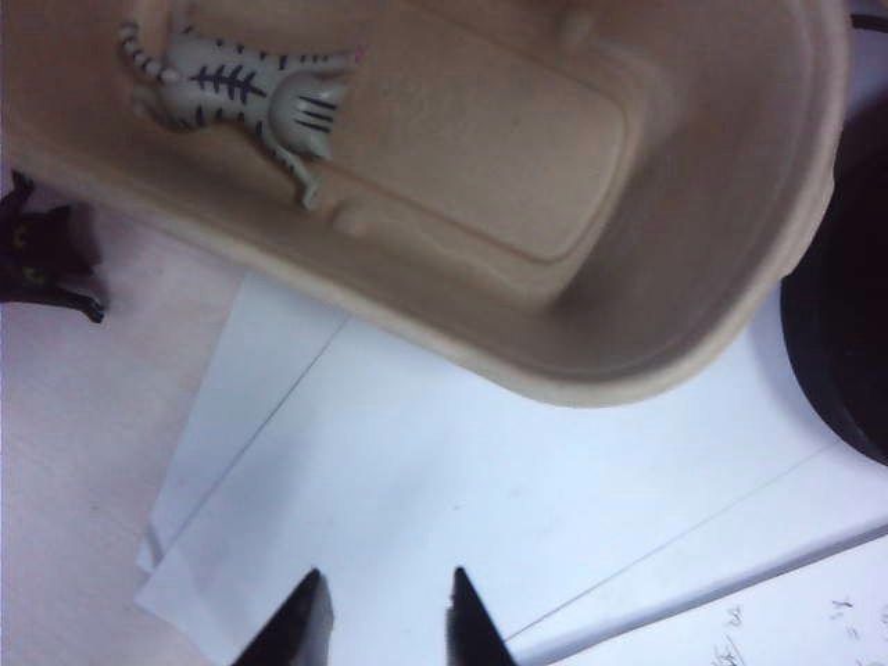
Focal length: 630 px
Aligning the fingers with the striped doll at (243, 83), as seen in the wrist camera, takes a vertical move of 5 cm up.
The in-plane displacement between the gripper axis and the box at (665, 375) amounts to 5 cm to the right and 0 cm up.
To face the black doll at (33, 249) head-on, the hand should translate 11 cm to the left and 1 cm up.
